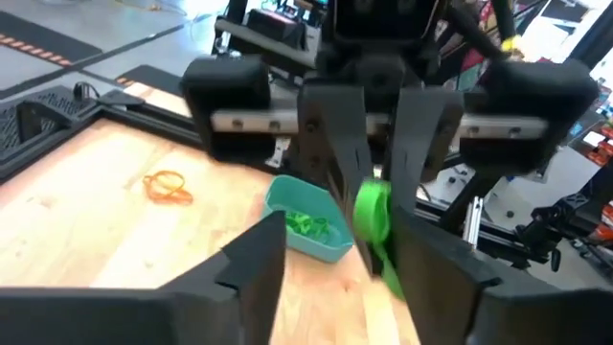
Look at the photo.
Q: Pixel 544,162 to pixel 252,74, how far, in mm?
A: 161 mm.
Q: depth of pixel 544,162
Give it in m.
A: 0.17 m.
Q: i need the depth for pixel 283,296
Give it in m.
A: 0.40 m.
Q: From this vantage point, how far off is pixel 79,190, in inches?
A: 16 in.
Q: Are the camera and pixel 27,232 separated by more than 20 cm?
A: Yes.
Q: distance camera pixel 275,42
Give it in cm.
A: 90 cm.
